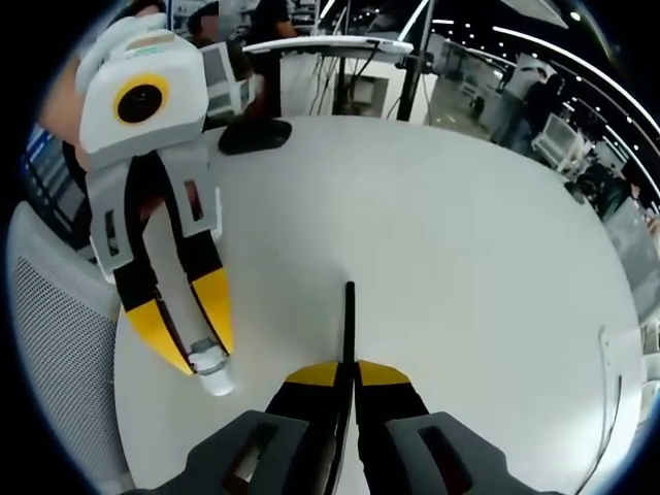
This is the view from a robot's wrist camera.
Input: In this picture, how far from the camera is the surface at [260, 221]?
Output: It's 178 mm away.
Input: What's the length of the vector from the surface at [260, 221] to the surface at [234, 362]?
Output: Roughly 116 mm.
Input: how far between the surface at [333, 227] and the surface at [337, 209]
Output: It comes to 21 mm.
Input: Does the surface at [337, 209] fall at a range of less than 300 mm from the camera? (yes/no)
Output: yes
